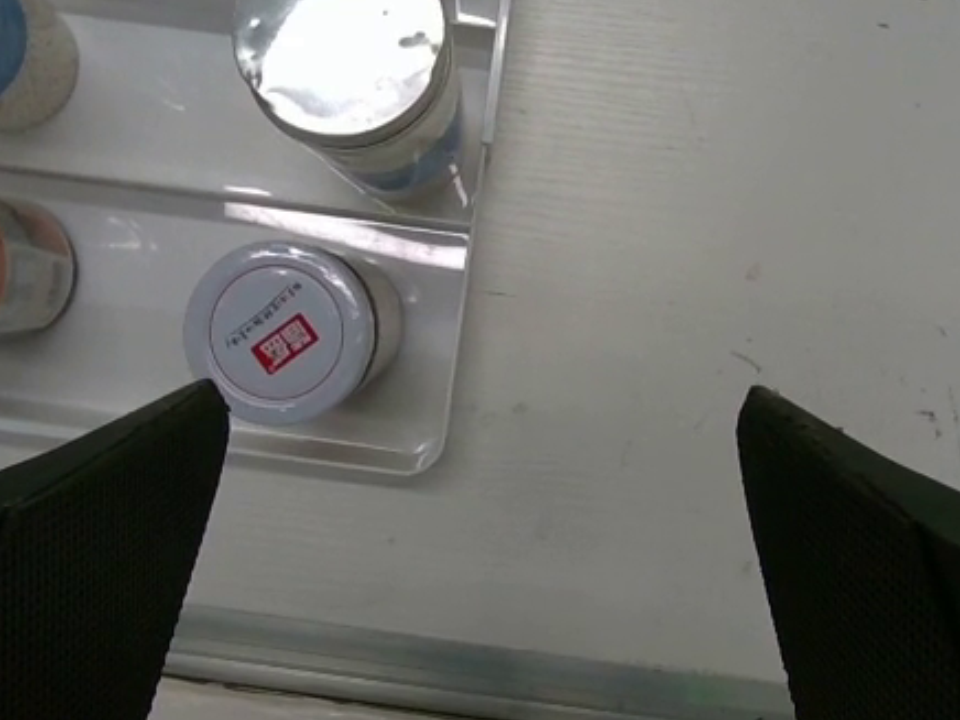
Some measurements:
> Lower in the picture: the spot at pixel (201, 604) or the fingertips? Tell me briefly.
The spot at pixel (201, 604) is lower in the picture.
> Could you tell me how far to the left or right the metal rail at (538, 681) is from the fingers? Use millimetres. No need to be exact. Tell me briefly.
16 mm to the right, roughly.
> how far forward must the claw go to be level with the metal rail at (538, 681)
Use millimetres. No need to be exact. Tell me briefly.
33 mm forward.
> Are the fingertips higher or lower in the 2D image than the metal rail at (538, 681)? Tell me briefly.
The fingertips are higher in the 2D image.
